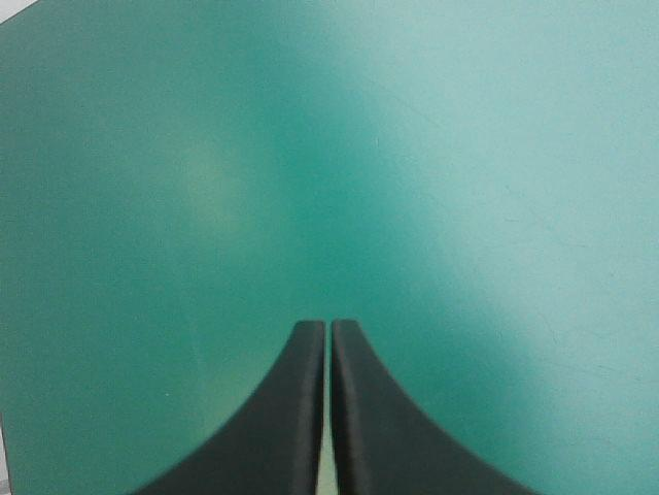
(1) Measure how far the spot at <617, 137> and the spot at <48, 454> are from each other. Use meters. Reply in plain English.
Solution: A straight line from the spot at <617, 137> to the spot at <48, 454> would be 0.492 meters long.
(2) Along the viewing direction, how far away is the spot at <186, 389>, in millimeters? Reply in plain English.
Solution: Looking through the camera, the spot at <186, 389> is about 395 millimeters away.
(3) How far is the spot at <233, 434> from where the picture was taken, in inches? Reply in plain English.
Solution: The spot at <233, 434> is at a depth of 2.8 inches.
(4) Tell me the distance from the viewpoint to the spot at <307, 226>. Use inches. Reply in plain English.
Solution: The estimated depth of the spot at <307, 226> from the camera is 15.3 inches.
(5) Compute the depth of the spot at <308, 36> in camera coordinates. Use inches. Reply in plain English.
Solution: The camera is separated from the spot at <308, 36> by 16.6 inches.
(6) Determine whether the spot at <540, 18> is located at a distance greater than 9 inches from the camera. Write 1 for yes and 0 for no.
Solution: 1
